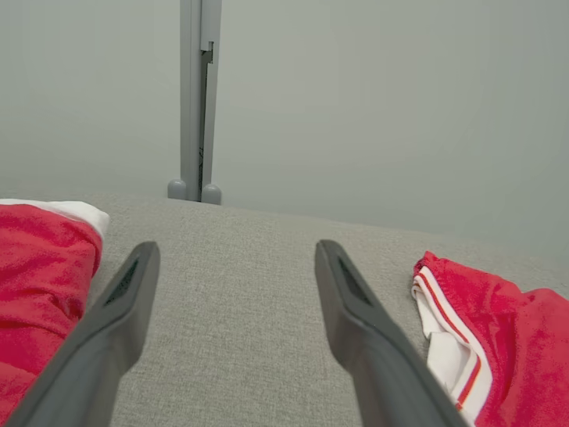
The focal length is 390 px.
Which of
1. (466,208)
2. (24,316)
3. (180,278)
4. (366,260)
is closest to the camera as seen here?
(24,316)

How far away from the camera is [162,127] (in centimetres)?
69.5

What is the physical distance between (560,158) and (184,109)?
65.2 centimetres

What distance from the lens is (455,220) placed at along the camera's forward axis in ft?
2.560

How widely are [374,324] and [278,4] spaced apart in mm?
620

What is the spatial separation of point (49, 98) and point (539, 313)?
0.765 meters

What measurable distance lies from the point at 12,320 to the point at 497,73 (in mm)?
714

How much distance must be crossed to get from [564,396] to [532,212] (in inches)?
24.00

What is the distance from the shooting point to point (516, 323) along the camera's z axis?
0.933ft

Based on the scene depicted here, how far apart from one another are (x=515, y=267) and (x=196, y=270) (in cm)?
32.0

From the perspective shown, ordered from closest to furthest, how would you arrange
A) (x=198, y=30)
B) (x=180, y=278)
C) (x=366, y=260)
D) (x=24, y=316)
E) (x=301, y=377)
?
(x=24, y=316)
(x=301, y=377)
(x=180, y=278)
(x=366, y=260)
(x=198, y=30)

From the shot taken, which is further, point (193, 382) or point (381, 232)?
point (381, 232)

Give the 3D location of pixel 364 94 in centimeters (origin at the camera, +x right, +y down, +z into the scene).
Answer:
(13.2, -19.9, 66.3)

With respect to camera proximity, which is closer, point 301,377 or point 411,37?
point 301,377

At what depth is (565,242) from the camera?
2.625 feet

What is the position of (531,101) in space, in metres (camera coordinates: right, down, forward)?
(0.393, -0.181, 0.668)

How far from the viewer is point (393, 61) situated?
0.637 metres

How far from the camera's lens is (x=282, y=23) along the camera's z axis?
1.990ft

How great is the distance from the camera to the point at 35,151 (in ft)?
2.349

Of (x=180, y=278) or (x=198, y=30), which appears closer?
(x=180, y=278)

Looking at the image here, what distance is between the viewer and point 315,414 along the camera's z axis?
0.731 ft

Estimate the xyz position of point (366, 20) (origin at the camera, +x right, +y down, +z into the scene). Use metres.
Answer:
(0.127, -0.298, 0.606)

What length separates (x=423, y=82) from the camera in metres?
0.653
